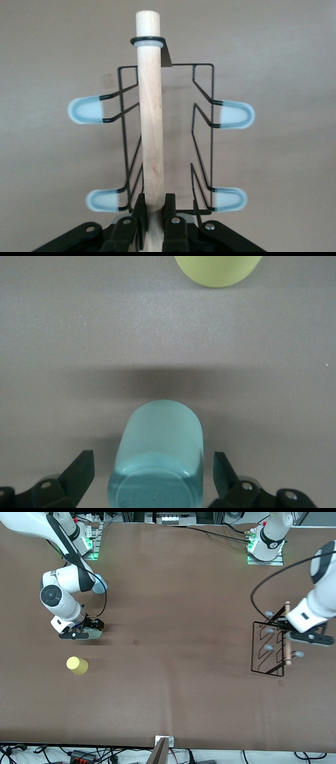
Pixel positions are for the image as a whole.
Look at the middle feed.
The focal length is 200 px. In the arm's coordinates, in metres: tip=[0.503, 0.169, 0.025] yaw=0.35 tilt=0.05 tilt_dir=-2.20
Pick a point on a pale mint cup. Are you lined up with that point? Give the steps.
Pale mint cup: at (160, 450)
Spot straight below the gripper: (156, 456)
Error right in the picture ≈ 0.007 m
Error up in the picture ≈ 0.027 m
Picture right, in the arm's axes = (cos(yaw), sin(yaw)) = (cos(0.35), sin(0.35)) = (0.939, 0.343)
Picture up, in the arm's axes = (-sin(yaw), cos(yaw)) = (-0.343, 0.939)
Move = error right * picture right + error up * picture up = 0.007 * (0.939, 0.343) + 0.027 * (-0.343, 0.939) = (-0.003, 0.028) m
New position = tip + move = (0.503, 0.169) + (-0.003, 0.028) = (0.500, 0.197) m
Distance to move = sqrt((-0.003)^2 + 0.028^2) = 0.028 m
Lined up (within 0.02 m)? 0.028 >= 0.02, so no
